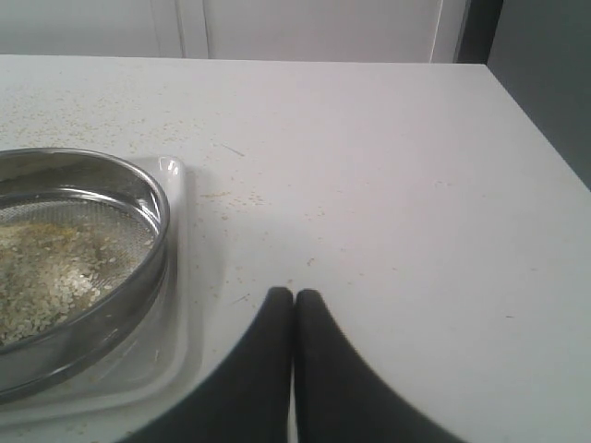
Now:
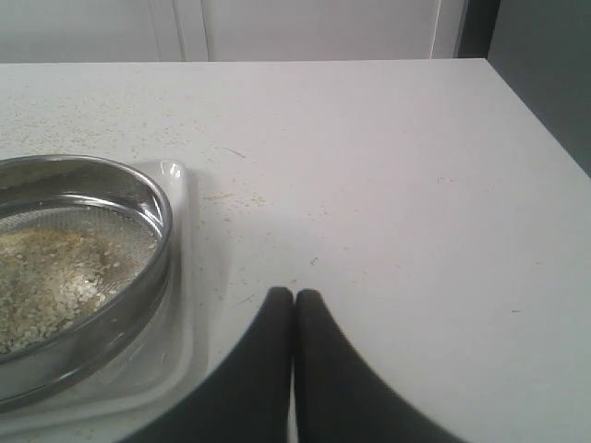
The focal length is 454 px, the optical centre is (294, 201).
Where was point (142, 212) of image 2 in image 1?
[139, 208]
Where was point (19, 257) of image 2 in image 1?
[15, 250]
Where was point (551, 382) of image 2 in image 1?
[544, 388]
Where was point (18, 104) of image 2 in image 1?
[15, 96]
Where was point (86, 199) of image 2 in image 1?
[83, 193]
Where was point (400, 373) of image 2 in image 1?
[394, 375]
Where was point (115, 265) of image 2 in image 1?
[111, 260]
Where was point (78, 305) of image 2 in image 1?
[72, 299]
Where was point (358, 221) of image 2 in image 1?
[356, 222]
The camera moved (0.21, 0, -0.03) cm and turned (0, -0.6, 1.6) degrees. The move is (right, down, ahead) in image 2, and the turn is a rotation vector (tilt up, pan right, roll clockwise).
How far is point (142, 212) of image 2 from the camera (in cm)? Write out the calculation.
Match in image 1: (139, 208)
Lens distortion: small
With the camera's turn undone = (139, 208) rotated by (0, 0.6, -1.6) degrees = (145, 212)
Parallax in x = 145 - 142 = 3 px, too small to triangulate
Estimated depth ≈ 38.5 cm
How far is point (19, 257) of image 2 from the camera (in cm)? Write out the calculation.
Match in image 1: (15, 250)
Lens distortion: small
With the camera's turn undone = (15, 250) rotated by (0, 0.6, -1.6) degrees = (23, 257)
Parallax in x = 23 - 19 = 4 px, too small to triangulate
Estimated depth ≈ 33.9 cm
